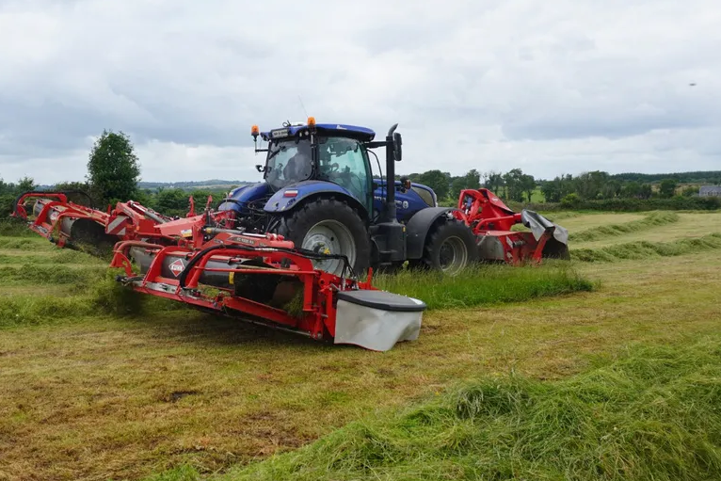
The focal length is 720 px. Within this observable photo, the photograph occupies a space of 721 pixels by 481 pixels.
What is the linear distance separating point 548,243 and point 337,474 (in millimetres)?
9378

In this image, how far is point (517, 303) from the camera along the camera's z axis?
9.03 m

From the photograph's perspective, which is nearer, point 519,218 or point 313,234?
point 313,234

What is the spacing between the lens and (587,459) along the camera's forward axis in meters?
3.36

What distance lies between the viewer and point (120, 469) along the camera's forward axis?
3260mm

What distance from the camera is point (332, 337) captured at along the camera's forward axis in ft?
20.5

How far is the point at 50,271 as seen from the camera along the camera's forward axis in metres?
9.73

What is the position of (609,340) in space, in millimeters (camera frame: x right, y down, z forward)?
(2148, 867, 6568)

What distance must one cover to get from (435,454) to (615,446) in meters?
0.84

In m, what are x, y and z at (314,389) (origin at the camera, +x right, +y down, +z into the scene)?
(-0.31, 0.99, 4.81)

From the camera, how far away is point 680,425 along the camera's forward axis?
391cm

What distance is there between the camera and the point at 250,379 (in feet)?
16.5

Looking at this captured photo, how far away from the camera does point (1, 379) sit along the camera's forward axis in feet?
15.2

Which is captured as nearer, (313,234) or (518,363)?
(518,363)

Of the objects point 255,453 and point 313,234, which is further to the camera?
point 313,234

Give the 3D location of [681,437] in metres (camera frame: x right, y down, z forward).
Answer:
(1.56, 0.96, 3.73)

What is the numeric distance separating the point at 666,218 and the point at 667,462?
73.9ft

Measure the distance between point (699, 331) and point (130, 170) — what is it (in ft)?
59.1

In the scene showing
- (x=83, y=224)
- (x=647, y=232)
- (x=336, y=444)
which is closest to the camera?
(x=336, y=444)

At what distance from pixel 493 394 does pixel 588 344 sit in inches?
103

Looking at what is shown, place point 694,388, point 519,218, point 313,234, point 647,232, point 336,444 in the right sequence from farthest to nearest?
1. point 647,232
2. point 519,218
3. point 313,234
4. point 694,388
5. point 336,444

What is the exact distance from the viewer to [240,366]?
17.8 feet

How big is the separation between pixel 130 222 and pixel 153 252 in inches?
72.9
